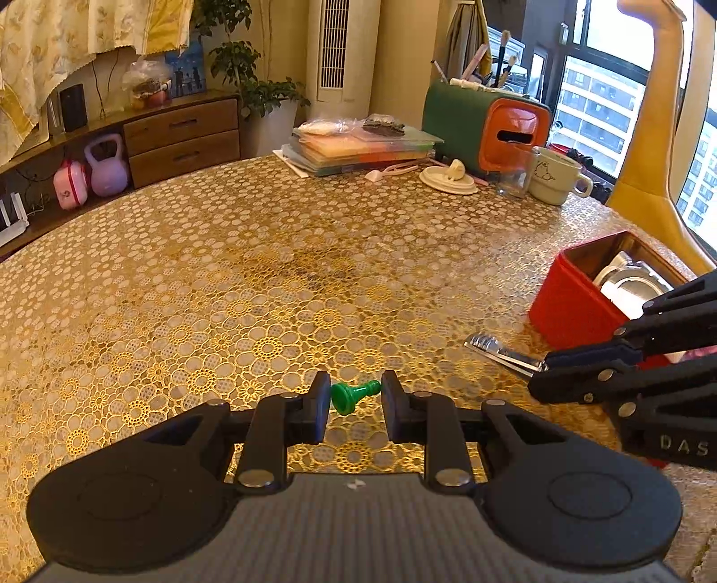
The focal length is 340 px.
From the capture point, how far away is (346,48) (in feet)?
4.104

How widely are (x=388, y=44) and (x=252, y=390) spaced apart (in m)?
1.810

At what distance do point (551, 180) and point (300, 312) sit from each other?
431 mm

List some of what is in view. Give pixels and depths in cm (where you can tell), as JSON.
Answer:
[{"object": "patterned table", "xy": [269, 269], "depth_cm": 27.6}, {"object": "red box", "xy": [571, 305], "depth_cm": 20.6}, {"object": "green pawn", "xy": [354, 393]}]

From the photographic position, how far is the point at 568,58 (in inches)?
72.16

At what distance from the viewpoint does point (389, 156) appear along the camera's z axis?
457 mm

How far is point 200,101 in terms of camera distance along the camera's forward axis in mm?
1103

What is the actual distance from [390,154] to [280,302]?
0.315m

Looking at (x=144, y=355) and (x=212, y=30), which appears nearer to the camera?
(x=144, y=355)

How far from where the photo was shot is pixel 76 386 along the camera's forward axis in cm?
16.8

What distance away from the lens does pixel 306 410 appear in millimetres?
98

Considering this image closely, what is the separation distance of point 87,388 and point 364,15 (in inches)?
69.58

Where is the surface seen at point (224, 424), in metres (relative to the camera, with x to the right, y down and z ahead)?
(-0.035, 0.034, 0.082)

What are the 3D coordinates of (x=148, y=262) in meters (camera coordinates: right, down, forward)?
(-0.195, -0.034, 0.274)

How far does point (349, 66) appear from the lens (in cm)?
131.6

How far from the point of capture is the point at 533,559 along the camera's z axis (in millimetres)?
35

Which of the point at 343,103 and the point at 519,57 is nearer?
the point at 343,103

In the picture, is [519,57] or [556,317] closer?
[556,317]
